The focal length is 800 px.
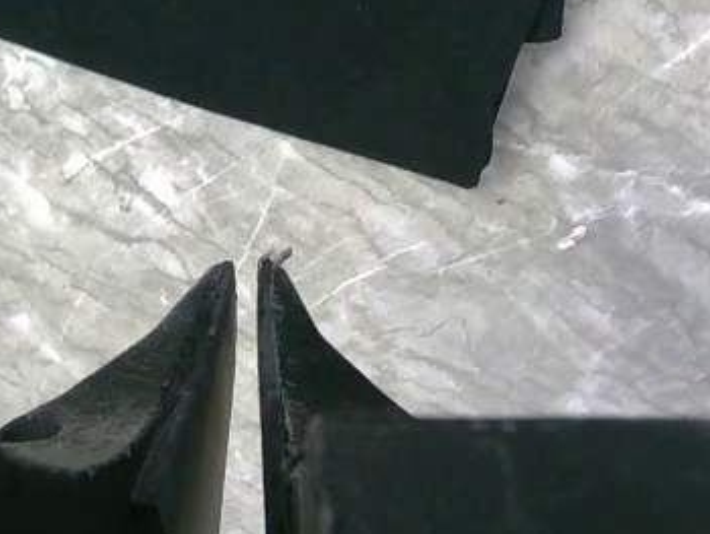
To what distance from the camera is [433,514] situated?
0.03 metres

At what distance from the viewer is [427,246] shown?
233 millimetres

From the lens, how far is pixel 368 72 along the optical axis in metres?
0.21

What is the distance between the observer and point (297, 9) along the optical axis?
8.12 inches

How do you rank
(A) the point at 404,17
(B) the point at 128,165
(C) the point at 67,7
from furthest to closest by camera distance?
(B) the point at 128,165, (C) the point at 67,7, (A) the point at 404,17

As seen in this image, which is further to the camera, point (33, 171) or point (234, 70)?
point (33, 171)

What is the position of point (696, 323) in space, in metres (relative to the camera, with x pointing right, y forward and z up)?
(0.091, 0.226, -0.015)

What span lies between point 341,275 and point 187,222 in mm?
51

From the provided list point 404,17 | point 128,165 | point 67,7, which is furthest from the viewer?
point 128,165

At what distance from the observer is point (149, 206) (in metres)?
0.25

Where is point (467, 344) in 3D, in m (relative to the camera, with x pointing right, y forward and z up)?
(0.032, 0.242, -0.022)

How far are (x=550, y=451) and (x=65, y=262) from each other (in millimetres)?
248

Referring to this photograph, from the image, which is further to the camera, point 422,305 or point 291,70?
point 422,305

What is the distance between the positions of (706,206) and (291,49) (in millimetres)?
115

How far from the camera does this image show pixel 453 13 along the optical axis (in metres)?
0.20

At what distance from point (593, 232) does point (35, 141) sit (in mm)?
170

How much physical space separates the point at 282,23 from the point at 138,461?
0.512 feet

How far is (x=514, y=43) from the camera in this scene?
0.20m

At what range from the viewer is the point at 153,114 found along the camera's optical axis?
0.767ft

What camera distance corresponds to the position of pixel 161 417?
8.6 centimetres

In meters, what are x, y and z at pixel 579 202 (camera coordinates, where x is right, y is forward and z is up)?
(0.060, 0.220, 0.018)

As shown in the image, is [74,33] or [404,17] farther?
[74,33]

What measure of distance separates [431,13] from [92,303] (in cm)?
14.7
